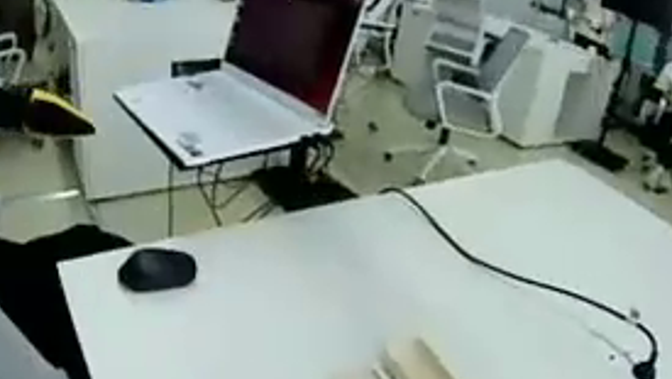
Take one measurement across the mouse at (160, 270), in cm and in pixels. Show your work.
Actual size ≈ 9.5 cm
Edges: (120, 270), (196, 270)
Size in the image = 196 − 120 = 76 px
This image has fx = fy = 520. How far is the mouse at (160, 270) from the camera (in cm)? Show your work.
Depth = focal length × actual size ÷ size in the image = 520 × 9.5 ÷ 76 = 65.0 cm
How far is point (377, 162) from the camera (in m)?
2.925
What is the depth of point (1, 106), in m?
0.279
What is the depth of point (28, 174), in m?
2.547
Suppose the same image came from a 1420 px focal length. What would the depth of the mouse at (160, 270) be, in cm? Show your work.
Depth = focal length × actual size ÷ size in the image = 1420 × 9.5 ÷ 76 = 177.5 cm
